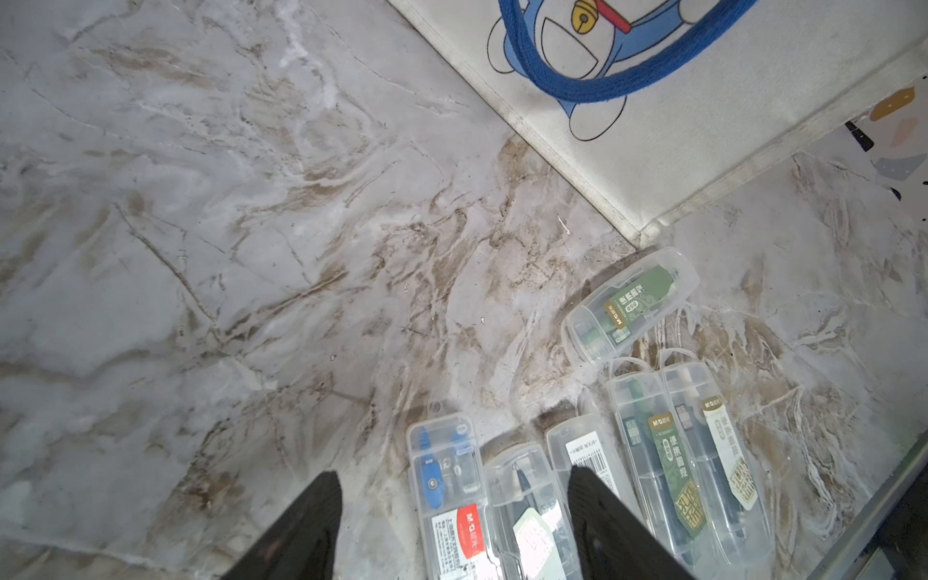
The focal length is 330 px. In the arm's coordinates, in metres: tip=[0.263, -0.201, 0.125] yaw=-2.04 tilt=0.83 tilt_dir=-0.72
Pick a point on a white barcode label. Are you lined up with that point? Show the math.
White barcode label: pixel (585, 450)
Spot straight below the gripper: (413, 455)
Error right in the picture ≈ 0.111 m
Error up in the picture ≈ 0.000 m
Picture right, in the arm's axes = (cos(yaw), sin(yaw)) = (cos(-2.04), sin(-2.04)) = (-0.452, -0.892)
Picture up, in the arm's axes = (-sin(yaw), cos(yaw)) = (0.892, -0.452)
Move = error right × picture right + error up × picture up = 0.111 × (-0.452, -0.892) + 0.000 × (0.892, -0.452) = (-0.050, -0.099) m
New position = tip + move = (0.263, -0.201) + (-0.050, -0.099) = (0.213, -0.300) m
Distance to move = √((-0.050)² + (-0.099)²) = 0.111 m
Lined up (within 0.02 m)? 0.111 ≥ 0.02, so no
